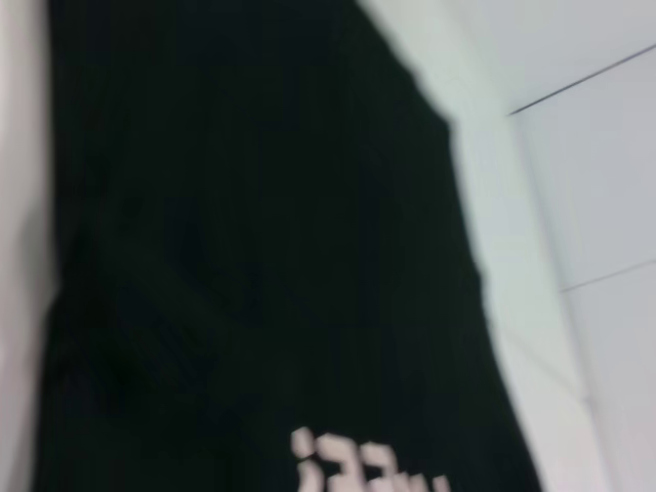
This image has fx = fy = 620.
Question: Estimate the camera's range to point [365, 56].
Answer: Roughly 0.557 m.

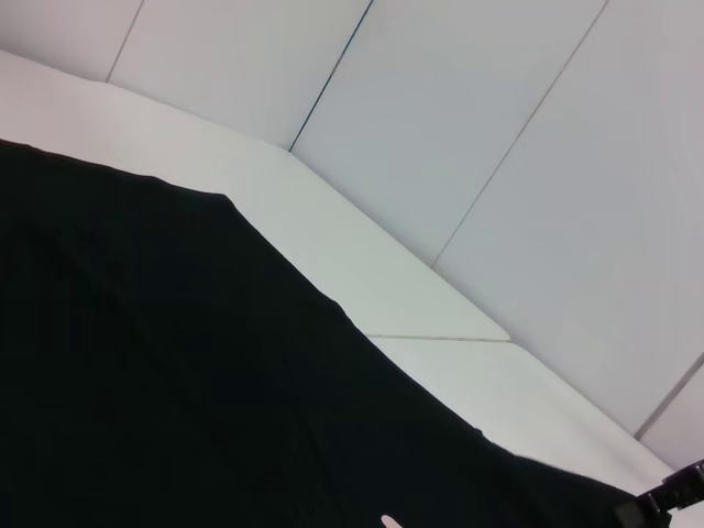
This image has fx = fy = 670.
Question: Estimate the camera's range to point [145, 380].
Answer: Roughly 0.404 m.

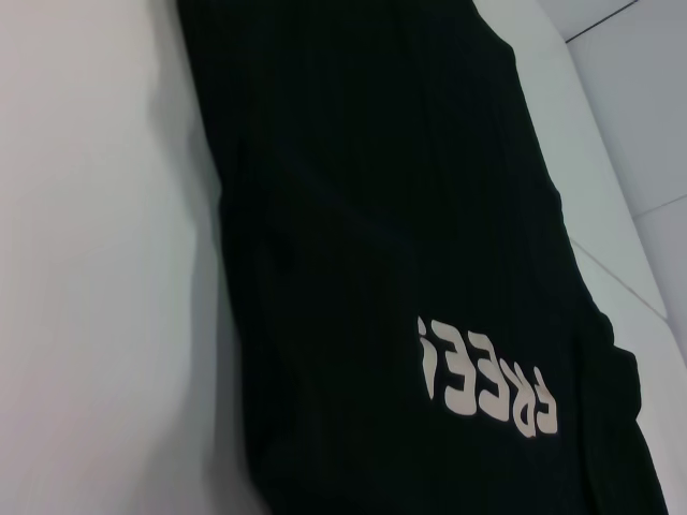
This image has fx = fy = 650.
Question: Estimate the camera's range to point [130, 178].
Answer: Roughly 0.236 m.

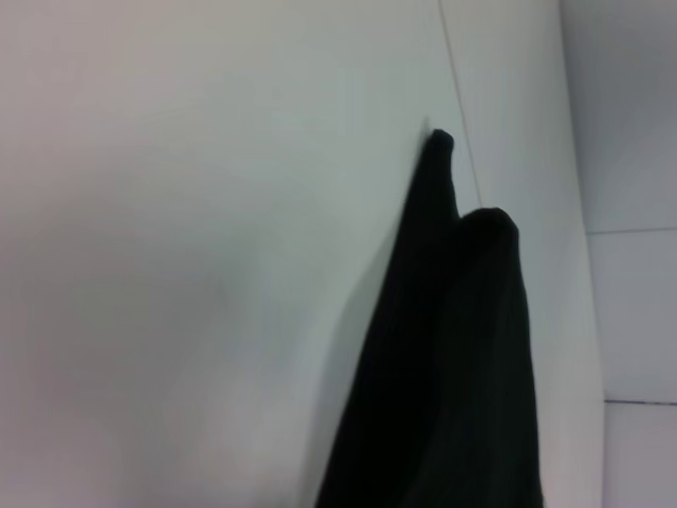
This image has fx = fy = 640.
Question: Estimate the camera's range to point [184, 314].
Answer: Roughly 0.147 m.

